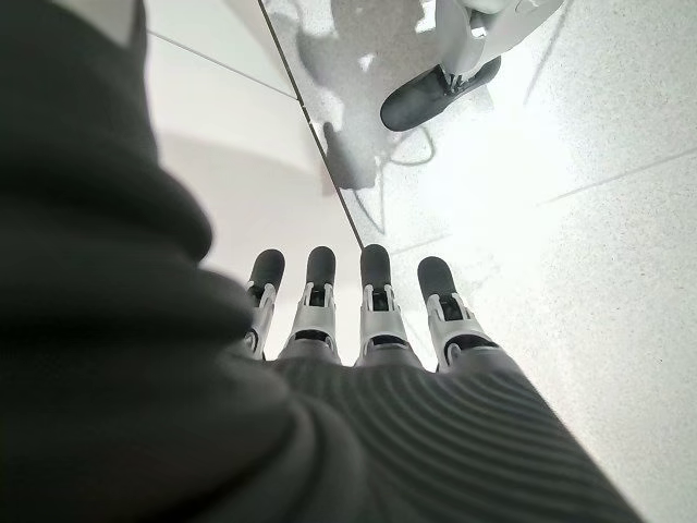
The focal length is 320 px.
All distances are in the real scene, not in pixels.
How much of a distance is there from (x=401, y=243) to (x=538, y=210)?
22.5cm

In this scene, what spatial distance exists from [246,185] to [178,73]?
0.326 ft

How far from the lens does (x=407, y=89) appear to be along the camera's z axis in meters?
0.507

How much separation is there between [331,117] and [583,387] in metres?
0.655

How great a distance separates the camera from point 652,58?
43.4 cm

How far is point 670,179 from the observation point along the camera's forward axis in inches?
18.33

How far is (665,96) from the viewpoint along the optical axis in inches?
17.35

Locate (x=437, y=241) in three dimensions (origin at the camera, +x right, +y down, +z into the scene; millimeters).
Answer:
(212, -45, 586)

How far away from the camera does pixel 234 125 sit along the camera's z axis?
12.14 inches

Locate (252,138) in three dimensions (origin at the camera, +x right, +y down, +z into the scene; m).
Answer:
(-0.070, -0.131, 0.332)

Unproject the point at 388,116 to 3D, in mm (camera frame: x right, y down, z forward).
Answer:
(112, -248, 533)

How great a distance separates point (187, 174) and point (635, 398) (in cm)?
77.2

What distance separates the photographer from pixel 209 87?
0.290 metres

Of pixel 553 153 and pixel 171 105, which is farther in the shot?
pixel 553 153

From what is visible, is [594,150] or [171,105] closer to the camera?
[171,105]

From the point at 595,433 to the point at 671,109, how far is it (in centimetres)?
54.2

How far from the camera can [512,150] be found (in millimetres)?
521

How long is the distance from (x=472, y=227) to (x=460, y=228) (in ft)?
0.063

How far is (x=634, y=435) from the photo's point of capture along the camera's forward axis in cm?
56.0

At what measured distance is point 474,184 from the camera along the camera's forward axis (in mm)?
549

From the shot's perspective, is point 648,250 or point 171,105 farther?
point 648,250
